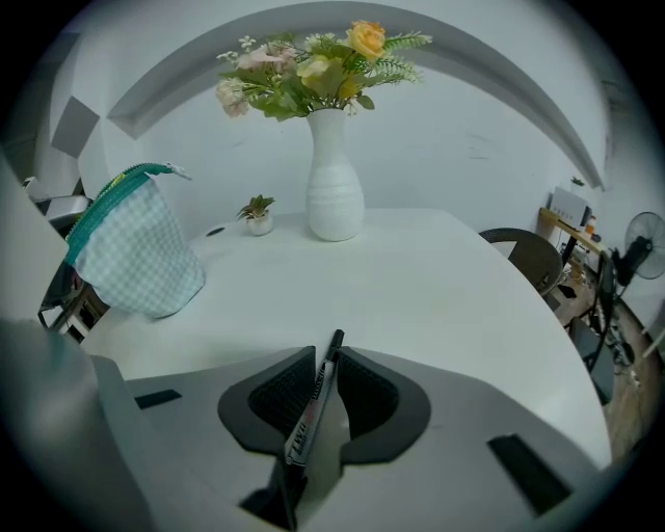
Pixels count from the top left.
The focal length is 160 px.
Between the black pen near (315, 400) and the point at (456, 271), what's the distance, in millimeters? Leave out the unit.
209

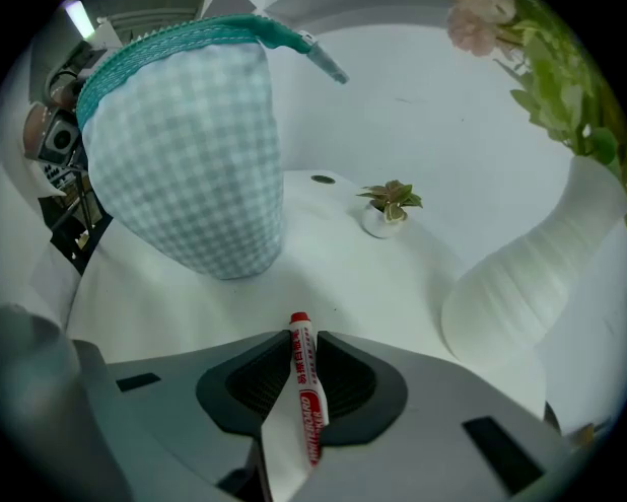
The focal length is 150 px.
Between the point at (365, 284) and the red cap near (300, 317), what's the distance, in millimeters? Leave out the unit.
79

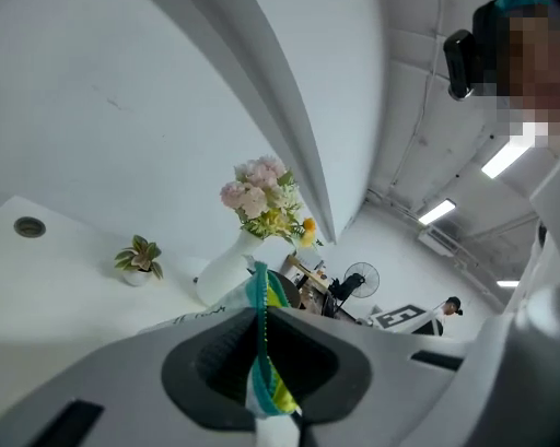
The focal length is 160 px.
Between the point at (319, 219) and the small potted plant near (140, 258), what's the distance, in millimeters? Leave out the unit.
2204

